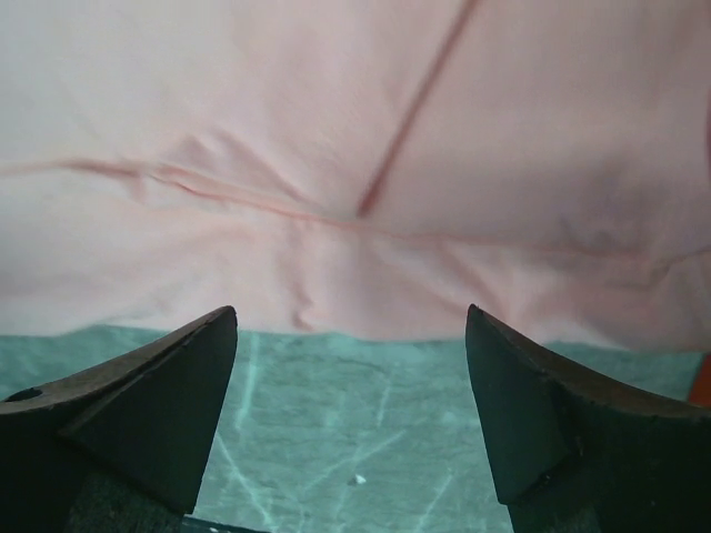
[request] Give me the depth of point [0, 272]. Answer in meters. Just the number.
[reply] 0.261
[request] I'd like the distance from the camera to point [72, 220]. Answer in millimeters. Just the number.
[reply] 229
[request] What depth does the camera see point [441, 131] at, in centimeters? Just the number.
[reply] 16.5
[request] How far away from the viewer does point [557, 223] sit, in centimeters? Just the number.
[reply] 17.0
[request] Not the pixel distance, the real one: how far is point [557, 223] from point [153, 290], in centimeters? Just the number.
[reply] 20.4
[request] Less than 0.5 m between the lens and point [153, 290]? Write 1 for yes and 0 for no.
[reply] 1
